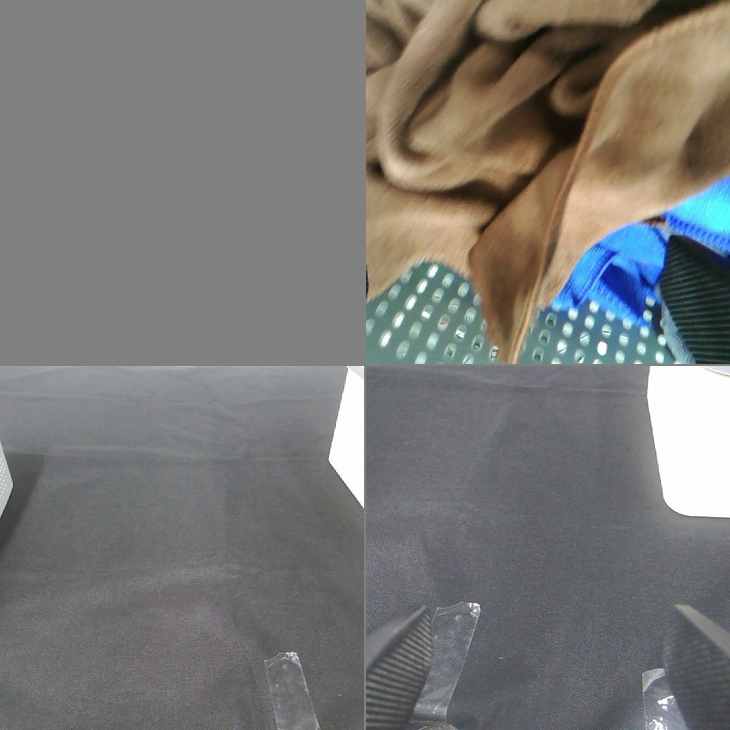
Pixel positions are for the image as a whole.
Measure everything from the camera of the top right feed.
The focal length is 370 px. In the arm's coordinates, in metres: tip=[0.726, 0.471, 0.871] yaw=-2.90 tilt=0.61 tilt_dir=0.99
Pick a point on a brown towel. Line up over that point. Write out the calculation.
Brown towel: at (500, 129)
Spot straight below the gripper: (530, 235)
Gap right in the image ≈ -0.022 m
Gap up in the image ≈ 0.025 m
Image right, in the arm's axes = (cos(yaw), sin(yaw)) = (cos(-2.90), sin(-2.90)) = (-0.971, -0.239)
Image up, in the arm's axes = (-sin(yaw), cos(yaw)) = (0.239, -0.971)
Move = gap right · image right + gap up · image up = -0.022 · (-0.971, -0.239) + 0.025 · (0.239, -0.971) = (0.027, -0.019) m
Goal = tip + move = (0.726, 0.471) + (0.027, -0.019) = (0.753, 0.452) m
Distance to move = √(0.027² + (-0.019)²) = 0.033 m
Lined up before the move (within 0.02 m)? 0.033 ≥ 0.02, so no
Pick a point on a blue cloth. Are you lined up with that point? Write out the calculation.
Blue cloth: at (699, 221)
Spot straight below the gripper: (530, 235)
Gap right in the image ≈ 0.056 m
Gap up in the image ≈ -0.024 m (measured parallel to the ground, though from here the point appears above the landing spot)
Image right, in the arm's axes = (cos(yaw), sin(yaw)) = (cos(-2.90), sin(-2.90)) = (-0.971, -0.239)
Image up, in the arm's axes = (-sin(yaw), cos(yaw)) = (0.239, -0.971)
Move = gap right · image right + gap up · image up = 0.056 · (-0.971, -0.239) + (-0.024) · (0.239, -0.971) = (-0.060, 0.010) m
Goal = tip + move = (0.726, 0.471) + (-0.060, 0.010) = (0.666, 0.481) m
Distance to move = √((-0.060)² + 0.010²) = 0.061 m
Lined up (within 0.02 m)? 0.061 ≥ 0.02, so no
